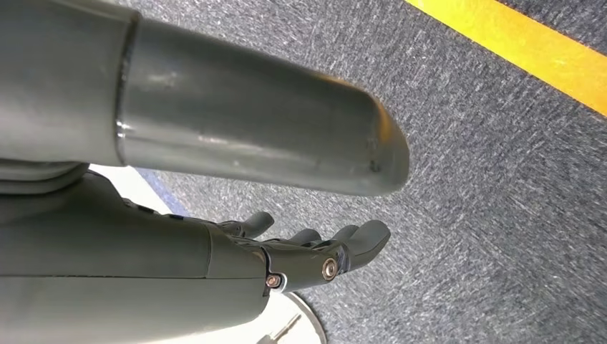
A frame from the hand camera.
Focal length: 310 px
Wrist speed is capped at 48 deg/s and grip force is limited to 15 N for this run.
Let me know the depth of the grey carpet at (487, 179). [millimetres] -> Its depth is about 640 millimetres.
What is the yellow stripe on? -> The yellow stripe is on the grey carpet.
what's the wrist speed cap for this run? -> The wrist speed cap is 48 deg/s.
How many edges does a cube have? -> A cube has 12 edges.
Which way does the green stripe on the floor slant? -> It's yellow, not green; it slants down to the right.
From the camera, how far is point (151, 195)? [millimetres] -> 1363 millimetres or so.
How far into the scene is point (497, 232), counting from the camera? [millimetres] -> Around 660 millimetres.
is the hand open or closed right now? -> Open, not gripping anything.
